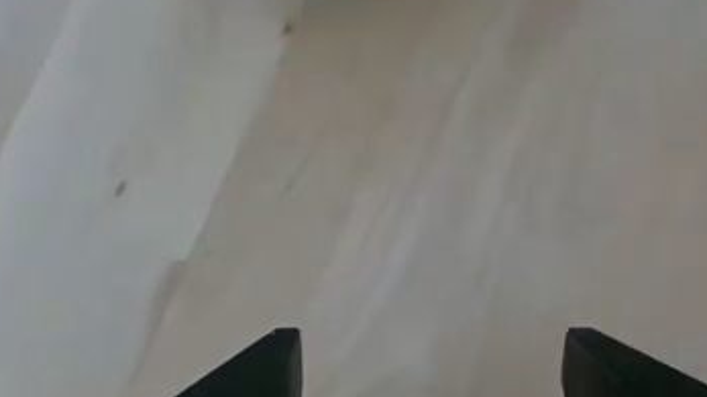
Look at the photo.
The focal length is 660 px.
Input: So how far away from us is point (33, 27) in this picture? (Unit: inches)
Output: Roughly 10.7in from the viewpoint.
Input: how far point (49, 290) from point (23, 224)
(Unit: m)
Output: Around 0.029m, point to point.
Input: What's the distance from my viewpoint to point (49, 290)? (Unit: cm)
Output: Point (49, 290) sits about 24.2cm away.
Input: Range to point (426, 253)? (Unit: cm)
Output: It's 21.3cm away.
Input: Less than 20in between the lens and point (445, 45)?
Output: Yes
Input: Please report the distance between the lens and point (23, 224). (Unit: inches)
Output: I'd estimate 9.9in.
